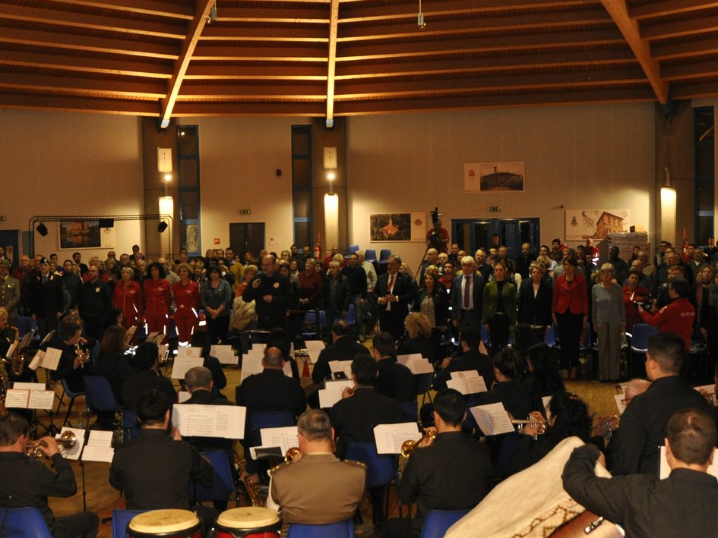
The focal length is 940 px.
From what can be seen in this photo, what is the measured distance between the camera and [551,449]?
527 cm

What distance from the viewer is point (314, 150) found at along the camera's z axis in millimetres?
23066

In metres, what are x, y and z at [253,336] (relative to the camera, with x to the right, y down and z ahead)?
(-1.59, 1.02, 14.01)

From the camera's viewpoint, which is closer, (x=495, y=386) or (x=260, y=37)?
(x=495, y=386)

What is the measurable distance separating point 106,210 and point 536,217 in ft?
33.2

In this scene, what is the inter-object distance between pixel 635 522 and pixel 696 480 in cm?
28

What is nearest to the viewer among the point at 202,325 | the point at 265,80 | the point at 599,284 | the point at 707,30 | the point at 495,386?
the point at 495,386

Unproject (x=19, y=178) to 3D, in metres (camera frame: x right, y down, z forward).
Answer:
(-7.59, -2.02, 20.78)

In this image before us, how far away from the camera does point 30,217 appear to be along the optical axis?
821 inches

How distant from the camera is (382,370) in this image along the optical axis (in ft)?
26.8

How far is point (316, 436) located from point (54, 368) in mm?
4401

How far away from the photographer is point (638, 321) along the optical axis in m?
12.3

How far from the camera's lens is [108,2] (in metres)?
17.4

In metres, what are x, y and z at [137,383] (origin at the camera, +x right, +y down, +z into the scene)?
(-1.83, 0.95, 7.67)

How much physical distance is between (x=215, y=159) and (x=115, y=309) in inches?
425

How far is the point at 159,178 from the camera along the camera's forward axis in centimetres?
2235

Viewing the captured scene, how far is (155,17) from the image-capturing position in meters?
19.0

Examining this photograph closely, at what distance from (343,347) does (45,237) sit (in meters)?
14.2

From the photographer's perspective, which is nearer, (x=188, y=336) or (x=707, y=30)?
(x=188, y=336)

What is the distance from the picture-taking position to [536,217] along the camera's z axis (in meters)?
22.4

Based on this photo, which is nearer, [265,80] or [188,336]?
[188,336]

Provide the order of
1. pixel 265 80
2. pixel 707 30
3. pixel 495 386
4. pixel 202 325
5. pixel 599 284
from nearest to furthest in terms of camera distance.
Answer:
1. pixel 495 386
2. pixel 599 284
3. pixel 202 325
4. pixel 707 30
5. pixel 265 80

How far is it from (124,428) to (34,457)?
2.08 metres
